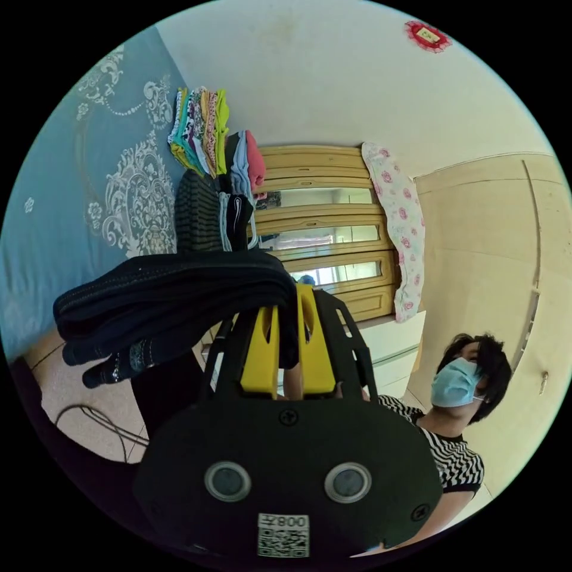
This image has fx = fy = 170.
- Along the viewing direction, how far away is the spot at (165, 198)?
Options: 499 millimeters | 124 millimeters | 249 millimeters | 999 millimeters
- 499 millimeters
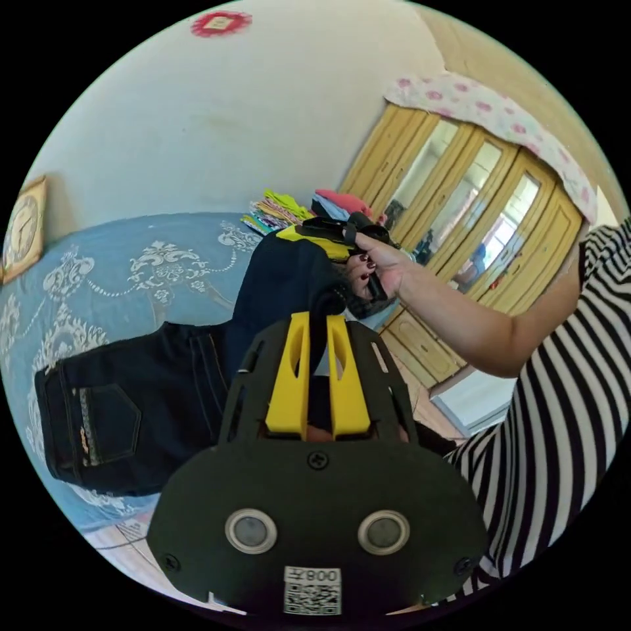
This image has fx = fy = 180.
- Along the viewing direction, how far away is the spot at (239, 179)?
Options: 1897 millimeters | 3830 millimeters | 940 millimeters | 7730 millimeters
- 940 millimeters
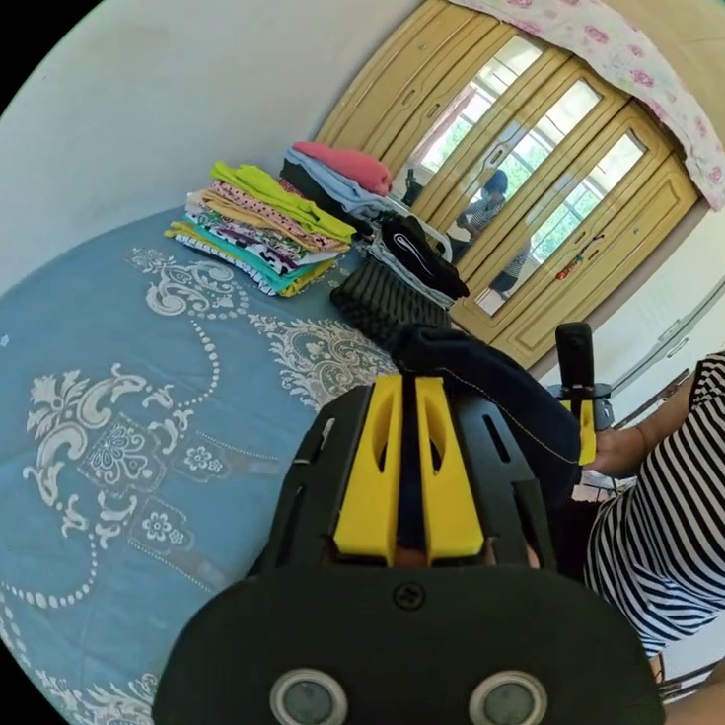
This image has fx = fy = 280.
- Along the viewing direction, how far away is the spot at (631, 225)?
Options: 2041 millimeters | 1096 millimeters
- 1096 millimeters
